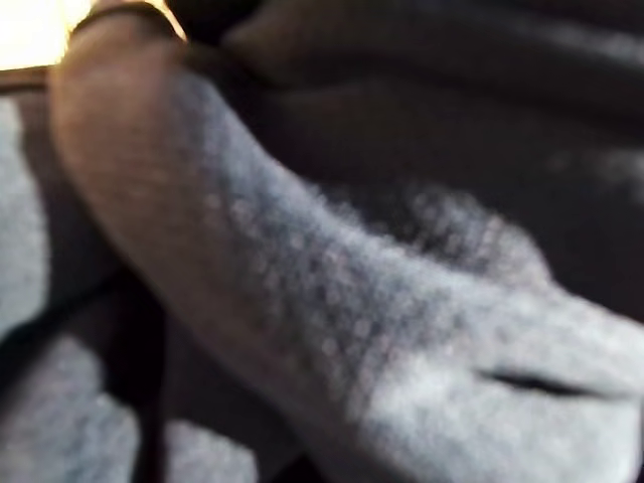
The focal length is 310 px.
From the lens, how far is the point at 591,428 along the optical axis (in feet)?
0.176

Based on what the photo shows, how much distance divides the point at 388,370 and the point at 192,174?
48mm

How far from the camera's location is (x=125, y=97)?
0.061 m

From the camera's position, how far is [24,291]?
0.173 feet

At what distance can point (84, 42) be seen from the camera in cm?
7.2

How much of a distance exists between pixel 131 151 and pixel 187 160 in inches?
0.45

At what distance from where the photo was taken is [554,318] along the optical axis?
5.5 cm

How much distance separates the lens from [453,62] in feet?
0.174

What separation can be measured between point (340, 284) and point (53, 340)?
0.163 feet

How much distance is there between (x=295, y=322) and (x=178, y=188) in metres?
0.032

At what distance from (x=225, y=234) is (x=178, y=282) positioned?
0.013 m

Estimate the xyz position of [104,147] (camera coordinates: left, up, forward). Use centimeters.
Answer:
(4.3, 2.1, 6.0)

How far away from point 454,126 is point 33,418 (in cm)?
8.5

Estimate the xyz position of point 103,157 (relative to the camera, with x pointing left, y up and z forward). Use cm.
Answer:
(4.3, 1.9, 6.0)

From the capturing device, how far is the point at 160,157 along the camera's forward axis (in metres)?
0.058

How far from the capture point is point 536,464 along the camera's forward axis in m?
0.051

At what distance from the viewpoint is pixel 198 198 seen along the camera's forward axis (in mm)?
56

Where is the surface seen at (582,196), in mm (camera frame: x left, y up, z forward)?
(-41, 10, 51)
